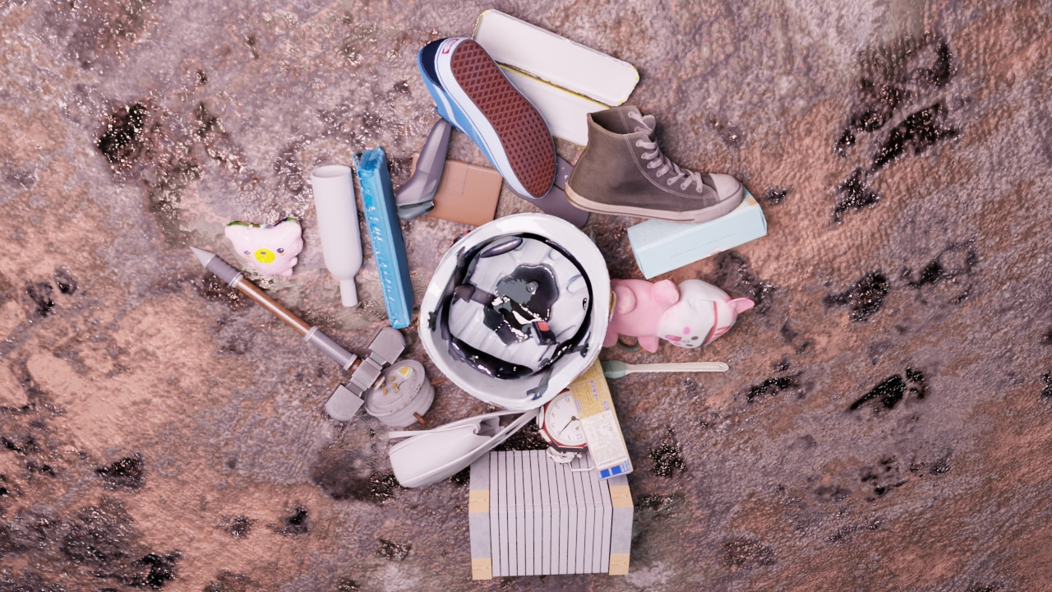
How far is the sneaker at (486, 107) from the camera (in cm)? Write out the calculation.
Edges: (427, 44), (551, 185)
True size across the view ≈ 23.3 cm
Size in the image = sqrt((551 - 427)^2 + (185 - 44)^2) = 188 px
Focal length ≈ 750 px
Distance from the camera = focal length * true size / size in the image = 750 * 23.3 / 188 = 93.0 cm
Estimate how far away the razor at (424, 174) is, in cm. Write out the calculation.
Edges: (451, 126), (401, 219)
True size across the view ≈ 13.6 cm
Size in the image = sqrt((451 - 401)^2 + (219 - 126)^2) = 106 px
Distance from the camera = focal length * true size / size in the image = 750 * 13.6 / 106 = 96.2 cm
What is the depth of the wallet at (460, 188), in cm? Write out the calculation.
Edges: (438, 187), (498, 201)
True size across the view ≈ 8.3 cm
Size in the image = sqrt((498 - 438)^2 + (201 - 187)^2) = 62 px
Distance from the camera = focal length * true size / size in the image = 750 * 8.3 / 62 = 100.4 cm
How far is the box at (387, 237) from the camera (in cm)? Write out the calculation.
Edges: (367, 149), (405, 327)
True size across the view ≈ 24.2 cm
Size in the image = sqrt((405 - 367)^2 + (327 - 149)^2) = 182 px
Distance from the camera = focal length * true size / size in the image = 750 * 24.2 / 182 = 99.7 cm
